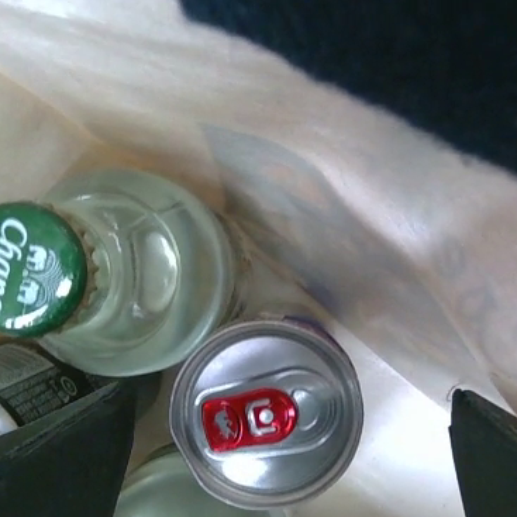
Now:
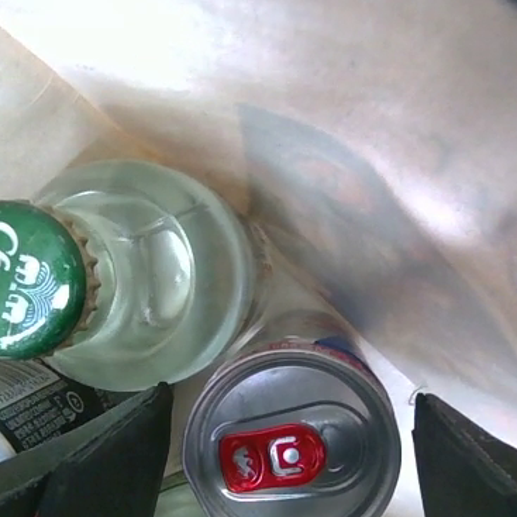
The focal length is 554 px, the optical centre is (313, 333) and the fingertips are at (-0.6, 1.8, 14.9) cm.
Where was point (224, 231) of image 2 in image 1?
[204, 228]
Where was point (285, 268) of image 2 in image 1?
[262, 260]
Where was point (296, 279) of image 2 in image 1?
[273, 270]
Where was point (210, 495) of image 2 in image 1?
[194, 454]
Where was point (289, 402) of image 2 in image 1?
[264, 368]
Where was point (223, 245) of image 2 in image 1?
[203, 240]
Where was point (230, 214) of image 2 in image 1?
[208, 213]
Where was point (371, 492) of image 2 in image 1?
[337, 448]
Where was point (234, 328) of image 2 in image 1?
[217, 313]
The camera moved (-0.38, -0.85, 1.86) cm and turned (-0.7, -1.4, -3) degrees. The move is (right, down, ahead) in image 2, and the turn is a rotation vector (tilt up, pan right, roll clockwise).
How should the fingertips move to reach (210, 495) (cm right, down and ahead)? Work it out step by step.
Same point in image 1: (194, 454)
Lens distortion: small
With the camera's turn undone = (194, 454) rotated by (0.7, 1.4, 3) degrees = (202, 440)
Shift in y = 440 − 495 = -55 px
Pixels from centre = 440 − 333 = 107 px
Depth = (focal length × move down − pixels from centre × move ahead) / shift = (554 × (-0.85) − 107 × 1.86) / (-55) = (-470.9 − 199.02) / (-55) = -669.92 / (-55) = 12.2 cm
Right of the camera = (x − centre x) × depth / focal length = (210 − 313) × 12.2 / 554 = -2.3 cm
Down from the camera = (y − centre y) × depth / focal length = (495 − 333) × 12.2 / 554 = 3.6 cm
Offset = (right, down, depth) − fingertips = (-2.3, 3.6, 12.2) − (-0.6, 1.8, 14.9) = (-1.7, 1.8, -2.7) cm
Would closing now pinch that exact spot? maybe
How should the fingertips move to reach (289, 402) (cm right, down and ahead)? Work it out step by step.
Same point in image 1: (264, 368)
Lens distortion: small
With the camera's turn undone = (264, 368) rotated by (0.7, 1.4, 3) degrees = (276, 359)
Shift in y = 359 − 402 = -43 px
Pixels from centre = 359 − 333 = 26 px
Depth = (focal length × move down − pixels from centre × move ahead) / shift = (554 × (-0.85) − 26 × 1.86) / (-43) = (-470.9 − 48.36) / (-43) = -519.26 / (-43) = 12.1 cm
Right of the camera = (x − centre x) × depth / focal length = (289 − 313) × 12.1 / 554 = -0.5 cm
Down from the camera = (y − centre y) × depth / focal length = (402 − 333) × 12.1 / 554 = 1.5 cm
Offset = (right, down, depth) − fingertips = (-0.5, 1.5, 12.1) − (-0.6, 1.8, 14.9) = (0.1, -0.3, -2.8) cm
Would closing now pinch that exact spot? no
